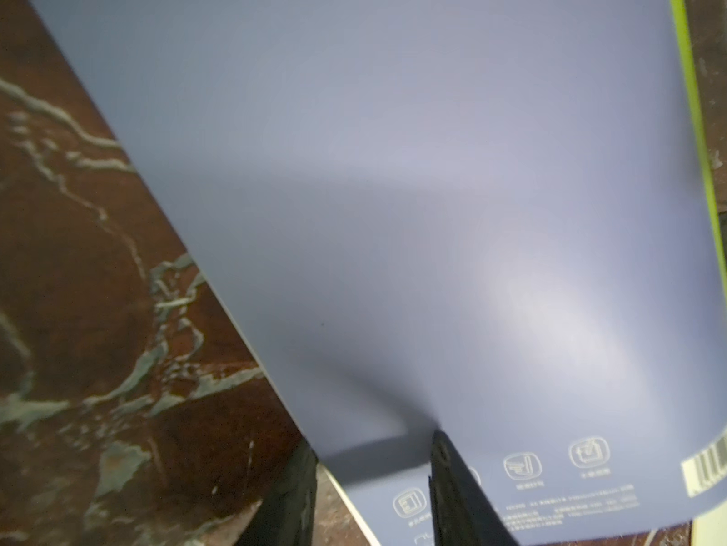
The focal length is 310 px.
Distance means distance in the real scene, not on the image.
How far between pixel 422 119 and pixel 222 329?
0.235ft

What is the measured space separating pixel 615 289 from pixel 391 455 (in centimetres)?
8.1

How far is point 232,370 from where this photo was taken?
88 mm

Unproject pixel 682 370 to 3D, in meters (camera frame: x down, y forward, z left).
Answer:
(0.026, 0.083, -0.090)

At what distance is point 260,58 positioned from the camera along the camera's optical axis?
0.213 ft

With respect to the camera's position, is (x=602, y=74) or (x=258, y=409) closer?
(x=602, y=74)

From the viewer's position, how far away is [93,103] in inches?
2.79

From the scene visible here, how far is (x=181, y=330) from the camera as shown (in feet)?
0.270

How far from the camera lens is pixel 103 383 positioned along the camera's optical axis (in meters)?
0.078

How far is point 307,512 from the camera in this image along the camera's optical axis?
0.084m

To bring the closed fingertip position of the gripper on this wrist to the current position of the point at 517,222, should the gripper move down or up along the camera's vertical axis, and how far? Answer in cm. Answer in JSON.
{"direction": "up", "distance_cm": 6.1}

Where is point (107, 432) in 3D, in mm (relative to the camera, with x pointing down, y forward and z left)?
(38, 79, 65)

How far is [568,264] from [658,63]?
4.4 centimetres

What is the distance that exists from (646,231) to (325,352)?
0.293ft

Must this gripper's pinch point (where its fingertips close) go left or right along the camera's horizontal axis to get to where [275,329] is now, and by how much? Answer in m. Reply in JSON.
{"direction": "left", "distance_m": 0.028}

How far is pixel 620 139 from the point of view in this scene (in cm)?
6.8

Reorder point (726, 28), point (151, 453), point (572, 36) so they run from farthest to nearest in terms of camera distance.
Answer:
1. point (726, 28)
2. point (151, 453)
3. point (572, 36)

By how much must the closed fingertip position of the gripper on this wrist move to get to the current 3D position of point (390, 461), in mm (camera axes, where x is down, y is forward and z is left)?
(9, 7, -7)

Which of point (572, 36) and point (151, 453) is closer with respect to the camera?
point (572, 36)

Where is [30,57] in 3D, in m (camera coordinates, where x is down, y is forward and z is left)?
(-0.043, 0.067, 0.071)

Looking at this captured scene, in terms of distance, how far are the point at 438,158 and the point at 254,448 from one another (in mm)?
91

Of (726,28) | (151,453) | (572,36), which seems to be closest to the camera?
(572,36)

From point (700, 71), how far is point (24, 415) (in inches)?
11.27

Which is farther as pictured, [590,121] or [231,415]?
[231,415]

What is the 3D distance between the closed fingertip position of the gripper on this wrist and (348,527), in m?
0.035

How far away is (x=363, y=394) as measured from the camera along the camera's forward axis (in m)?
0.096

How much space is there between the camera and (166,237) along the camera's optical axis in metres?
0.079
